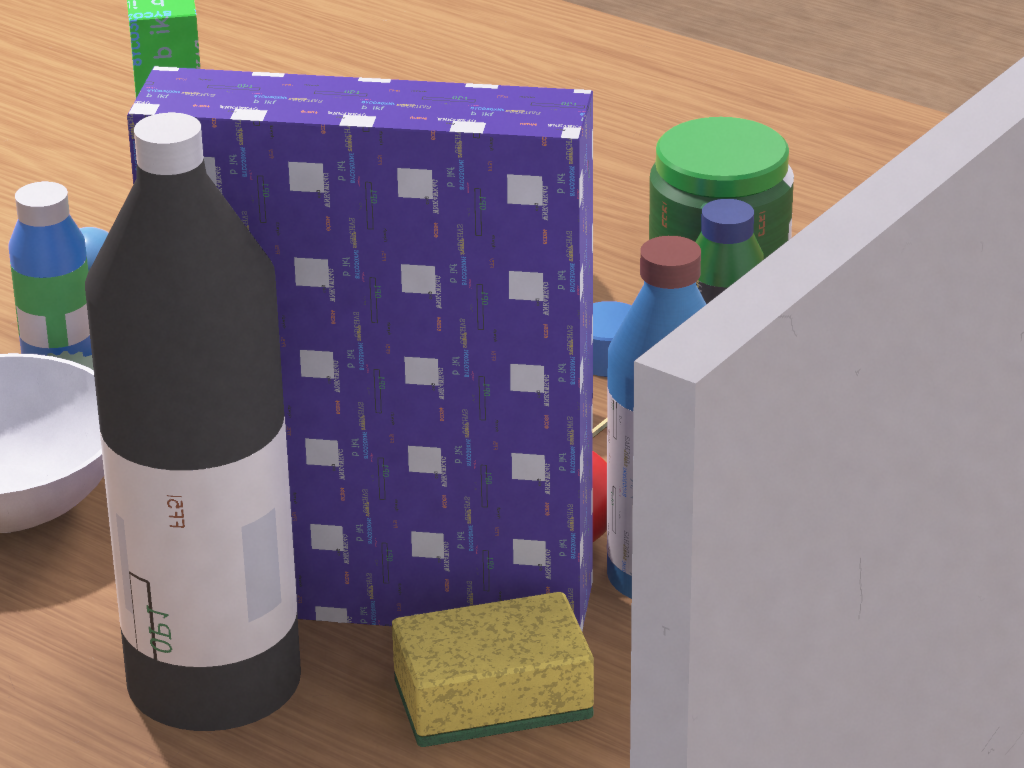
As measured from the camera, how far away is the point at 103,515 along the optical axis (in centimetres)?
162.3

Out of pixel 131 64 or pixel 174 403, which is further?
pixel 131 64

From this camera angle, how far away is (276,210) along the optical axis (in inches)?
55.52

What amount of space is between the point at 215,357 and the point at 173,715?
0.687ft

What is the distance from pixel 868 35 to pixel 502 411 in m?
2.75

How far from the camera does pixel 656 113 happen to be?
201.7 centimetres

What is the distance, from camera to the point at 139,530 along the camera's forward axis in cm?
140.9

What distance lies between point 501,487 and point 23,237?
15.25 inches

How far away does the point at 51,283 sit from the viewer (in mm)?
1719

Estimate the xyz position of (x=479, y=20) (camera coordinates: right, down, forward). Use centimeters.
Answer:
(-2.3, -26.2, 214.4)

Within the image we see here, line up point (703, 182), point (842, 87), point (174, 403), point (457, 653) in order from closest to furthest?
point (174, 403), point (457, 653), point (703, 182), point (842, 87)

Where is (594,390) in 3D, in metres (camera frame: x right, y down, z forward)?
(0.048, 0.004, 1.724)

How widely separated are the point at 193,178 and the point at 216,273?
0.145 feet

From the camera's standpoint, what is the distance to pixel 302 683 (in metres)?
1.50

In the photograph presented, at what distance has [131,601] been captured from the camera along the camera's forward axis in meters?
1.44

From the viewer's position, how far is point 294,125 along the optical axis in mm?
1384

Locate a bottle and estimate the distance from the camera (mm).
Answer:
(49, 273), 1716 mm

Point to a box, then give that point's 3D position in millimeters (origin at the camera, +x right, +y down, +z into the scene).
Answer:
(418, 326), at (-45, -28, 1434)

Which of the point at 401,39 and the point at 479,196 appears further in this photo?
the point at 401,39
